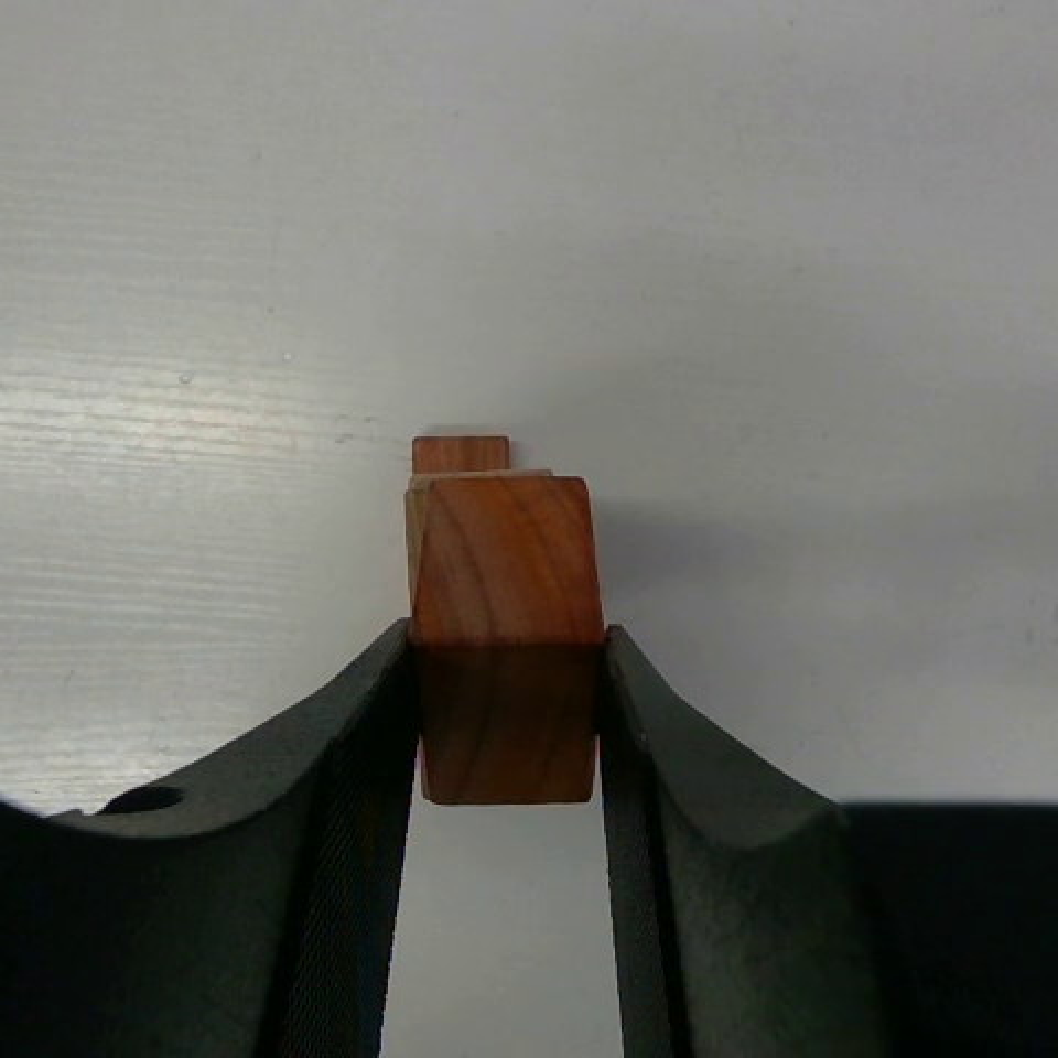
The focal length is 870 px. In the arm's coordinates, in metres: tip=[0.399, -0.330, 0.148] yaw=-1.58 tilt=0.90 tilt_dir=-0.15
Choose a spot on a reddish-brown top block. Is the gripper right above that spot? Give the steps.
Reddish-brown top block: pixel (503, 618)
Spot straight below the gripper: (509, 637)
Gap right in the image ≈ -0.002 m
Gap up in the image ≈ 0.004 m
Image right, in the arm's axes = (cos(yaw), sin(yaw)) = (cos(-1.58), sin(-1.58)) = (-0.009, -1.000)
Image up, in the arm's axes = (-sin(yaw), cos(yaw)) = (1.000, -0.009)
Move = gap right × image right + gap up × image up = -0.002 × (-0.009, -1.000) + 0.004 × (1.000, -0.009) = (0.004, 0.002) m
New position = tip + move = (0.399, -0.330) + (0.004, 0.002) = (0.403, -0.328) m
Length of the move = √(0.004² + 0.002²) = 0.004 m
Lined up (within 0.02 m)? 0.004 < 0.02, so yes
